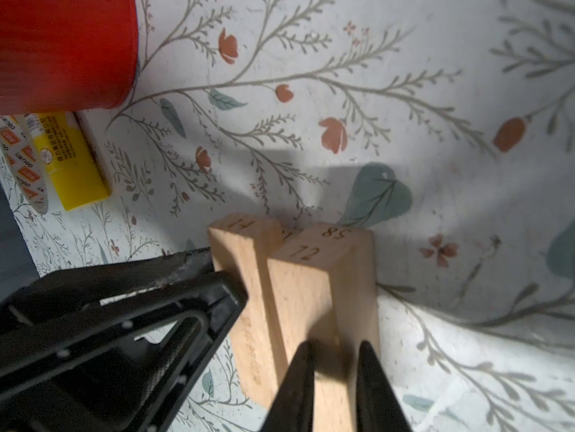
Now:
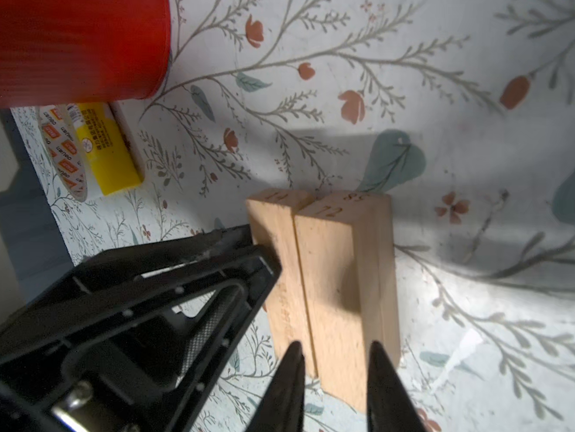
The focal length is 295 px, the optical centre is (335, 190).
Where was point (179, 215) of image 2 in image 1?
[149, 233]
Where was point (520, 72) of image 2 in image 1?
[515, 114]
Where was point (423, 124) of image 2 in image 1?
[410, 160]
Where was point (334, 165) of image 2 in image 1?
[314, 195]
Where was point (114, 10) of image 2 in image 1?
[71, 15]
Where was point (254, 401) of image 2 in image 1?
[229, 428]
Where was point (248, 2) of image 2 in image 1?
[221, 14]
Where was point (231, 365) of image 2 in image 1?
[203, 392]
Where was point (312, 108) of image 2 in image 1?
[290, 133]
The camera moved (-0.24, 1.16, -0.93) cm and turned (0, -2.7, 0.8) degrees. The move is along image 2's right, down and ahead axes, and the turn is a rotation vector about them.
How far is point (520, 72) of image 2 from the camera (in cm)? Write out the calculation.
In image 1: (515, 114)
Lens distortion: small, but non-square pixels can throw off triangulation
Depth by eye ≈ 8.0 cm
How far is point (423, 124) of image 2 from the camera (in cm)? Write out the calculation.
In image 1: (410, 160)
Lens distortion: small
Without the rotation = (410, 160) rotated by (0, 2.7, -0.8) degrees = (425, 158)
Disparity in y = 158 - 124 = 34 px
Pixels from centre = 158 - 190 = -32 px
Depth = (focal length * move down - pixels from centre * move ahead) / disparity = (295 * 1.16 - (-32) * (-0.93)) / 34 = (342.2 - 29.76) / 34 = 312.44 / 34 = 9.2 cm
